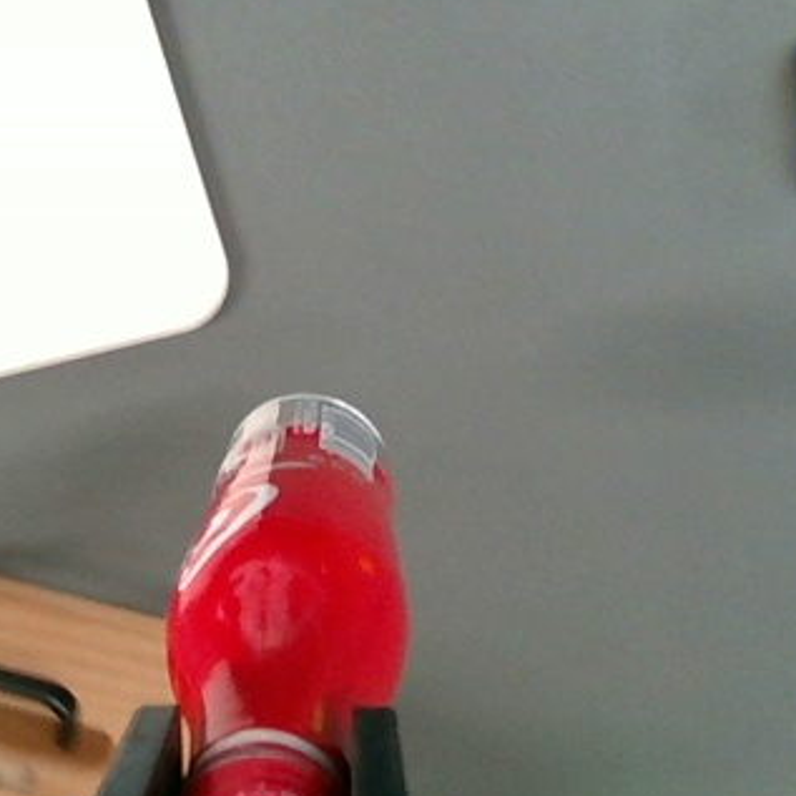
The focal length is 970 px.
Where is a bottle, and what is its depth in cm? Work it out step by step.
Pixel: (287, 611)
Endpoints: (173, 685), (394, 687)
Size in the image = √((394 - 173)² + (687 - 685)²) = 221 px
Actual size ≈ 4.2 cm
Depth = focal length · actual size / size in the image = 970 · 4.2 / 221 = 18.4 cm
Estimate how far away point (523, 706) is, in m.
0.621
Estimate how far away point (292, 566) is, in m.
0.189
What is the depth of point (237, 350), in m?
0.540
